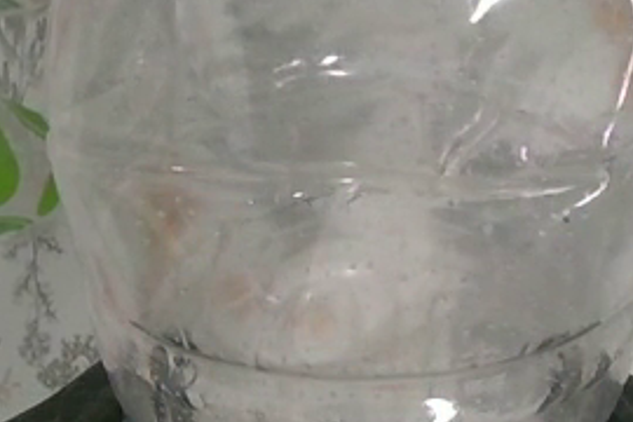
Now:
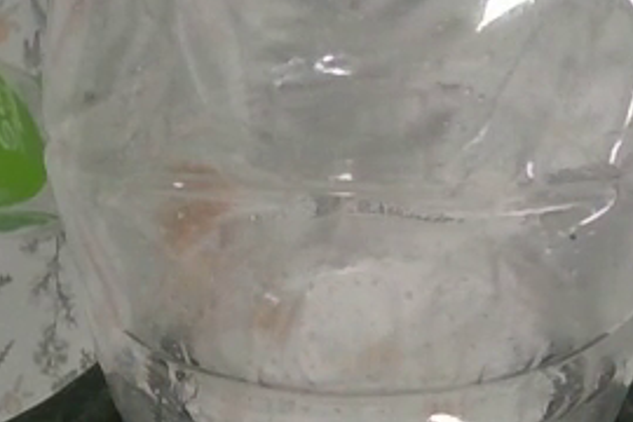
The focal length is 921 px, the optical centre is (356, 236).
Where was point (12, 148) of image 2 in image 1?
out of view
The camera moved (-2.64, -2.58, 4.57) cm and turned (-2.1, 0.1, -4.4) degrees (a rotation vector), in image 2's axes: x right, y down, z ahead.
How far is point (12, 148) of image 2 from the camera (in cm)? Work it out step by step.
Same point in image 1: out of view, so can't triangulate
Depth by eye ≈ 32.9 cm
